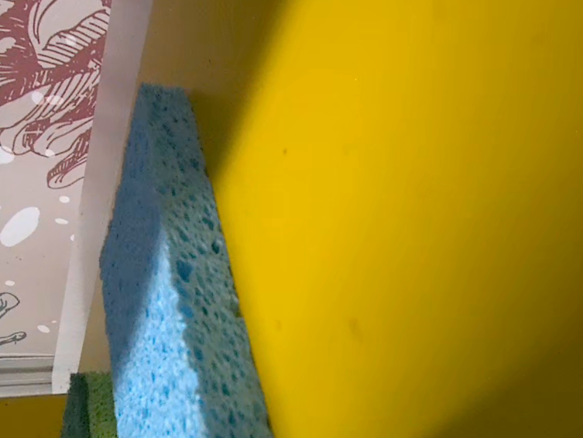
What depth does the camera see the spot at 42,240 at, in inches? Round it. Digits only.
21
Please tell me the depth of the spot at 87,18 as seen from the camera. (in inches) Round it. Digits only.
15
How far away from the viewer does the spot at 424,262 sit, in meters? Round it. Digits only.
0.07
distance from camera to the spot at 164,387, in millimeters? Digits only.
110
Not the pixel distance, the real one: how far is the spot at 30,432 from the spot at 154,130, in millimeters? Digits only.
290
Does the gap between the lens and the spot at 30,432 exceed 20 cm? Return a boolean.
True
